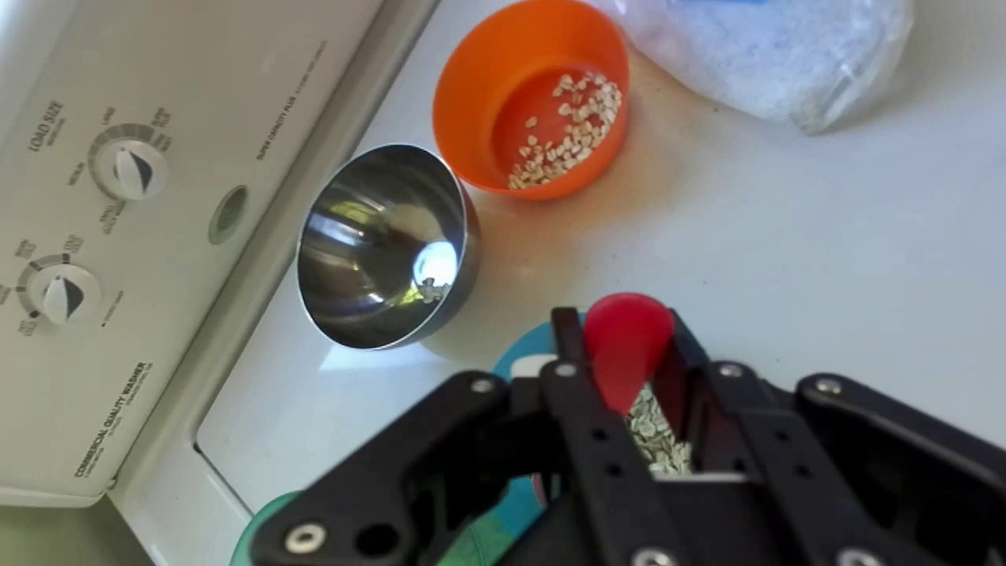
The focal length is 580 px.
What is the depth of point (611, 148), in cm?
32.1
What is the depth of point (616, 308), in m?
0.157
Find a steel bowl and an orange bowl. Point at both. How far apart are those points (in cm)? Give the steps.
Steel bowl: pixel (389, 237), depth: about 36.5 cm
Orange bowl: pixel (546, 40), depth: about 35.5 cm
Gap across the image: about 15.5 cm
Depth gap = 36.5 - 35.5 = 1.0 cm
Total distance = sqrt(gap across the image^2 + depth gap^2) = sqrt(15.5^2 + 1.0^2) = 15.5 cm
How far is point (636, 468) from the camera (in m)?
0.089
